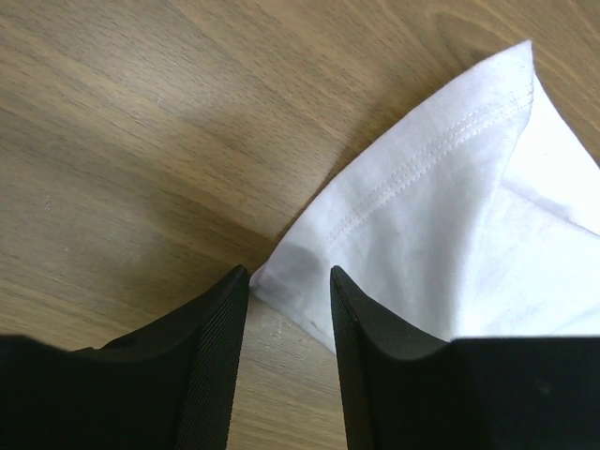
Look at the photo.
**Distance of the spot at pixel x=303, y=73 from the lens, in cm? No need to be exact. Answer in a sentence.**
Looking through the camera, the spot at pixel x=303, y=73 is about 14 cm away.

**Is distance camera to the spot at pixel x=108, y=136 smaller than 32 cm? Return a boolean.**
true

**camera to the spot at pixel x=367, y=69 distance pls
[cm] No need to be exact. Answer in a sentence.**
The spot at pixel x=367, y=69 has a depth from the camera of 15 cm.

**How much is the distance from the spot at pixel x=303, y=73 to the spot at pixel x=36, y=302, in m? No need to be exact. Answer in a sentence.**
The real-world distance between the spot at pixel x=303, y=73 and the spot at pixel x=36, y=302 is approximately 0.13 m.

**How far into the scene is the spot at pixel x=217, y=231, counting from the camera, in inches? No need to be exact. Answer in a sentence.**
Along the camera's viewing axis, the spot at pixel x=217, y=231 is 6 in out.

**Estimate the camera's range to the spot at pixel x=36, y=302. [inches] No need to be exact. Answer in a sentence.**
The distance from the camera to the spot at pixel x=36, y=302 is 5 in.

